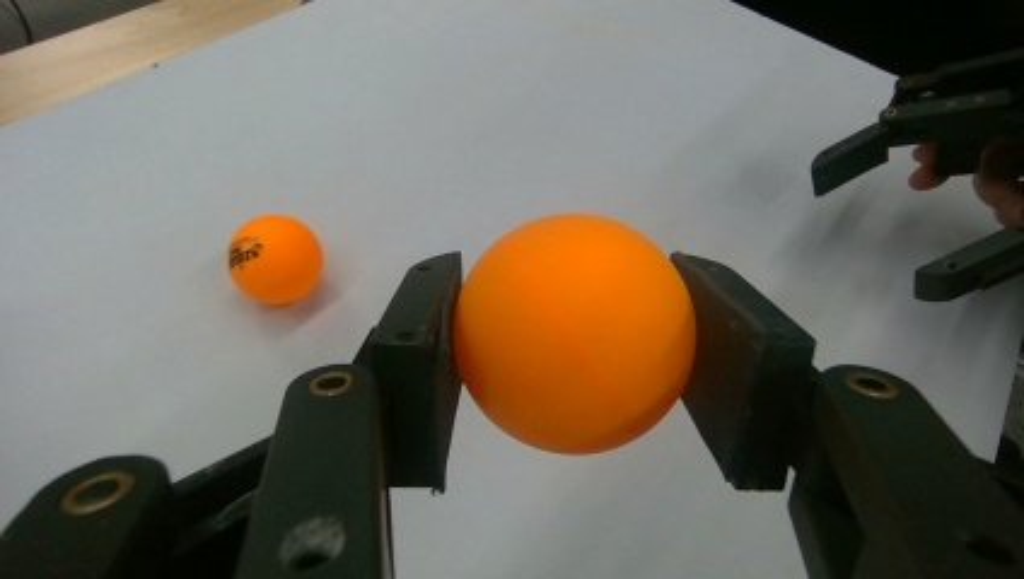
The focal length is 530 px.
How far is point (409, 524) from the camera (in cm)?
20.0
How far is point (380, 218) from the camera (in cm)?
28.1
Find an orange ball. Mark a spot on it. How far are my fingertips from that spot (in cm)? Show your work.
Where the fingertips would meet: at (558, 299), depth ≈ 11.2 cm
Orange ball: at (276, 254), depth ≈ 22.0 cm
Forward = object depth - fingertip depth = 22.0 - 11.2 = 10.8 cm
Right of the fingertips ≈ -10.9 cm
Down from the fingertips ≈ -1.7 cm
Distance = √(forward² + right² + down²) = √(10.8² + (-10.9)² + (-1.7)²) = 15.4 cm
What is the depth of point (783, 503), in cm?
22.0
